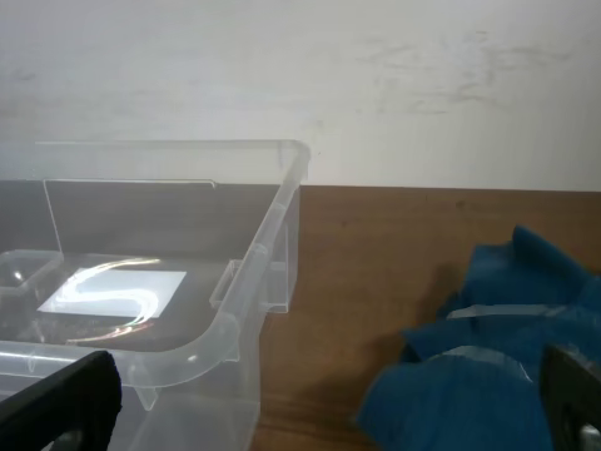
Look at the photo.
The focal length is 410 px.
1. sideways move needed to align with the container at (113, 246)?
22.8 centimeters left
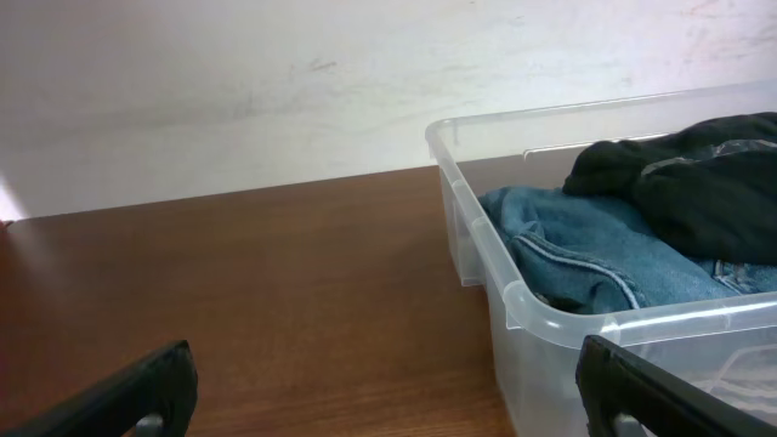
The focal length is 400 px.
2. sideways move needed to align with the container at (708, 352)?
13.6 centimeters right
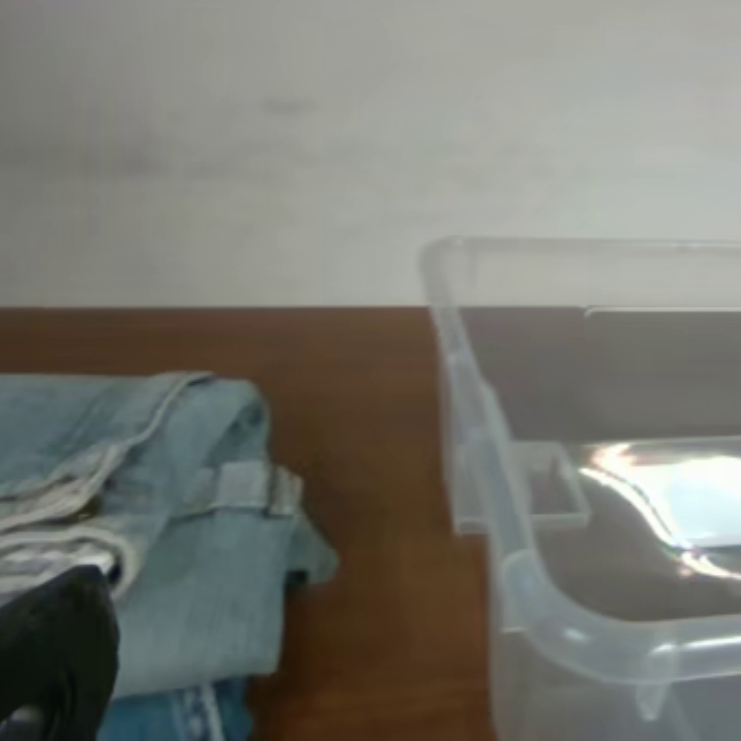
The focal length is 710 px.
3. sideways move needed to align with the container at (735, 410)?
17.5 centimeters right
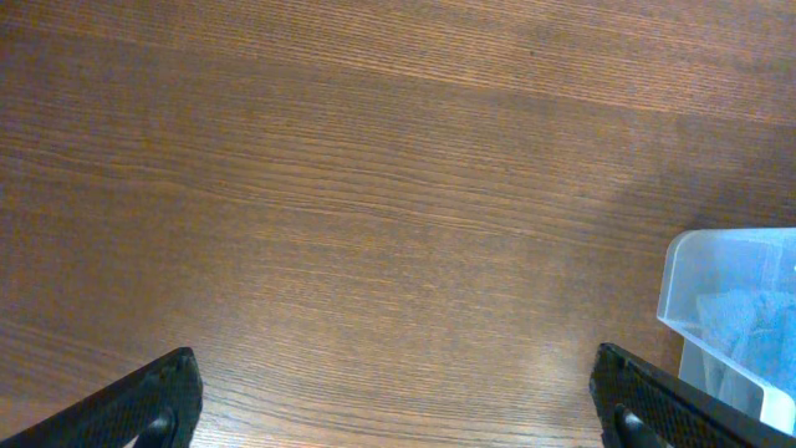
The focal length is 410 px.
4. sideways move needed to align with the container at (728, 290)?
24.0 centimeters right
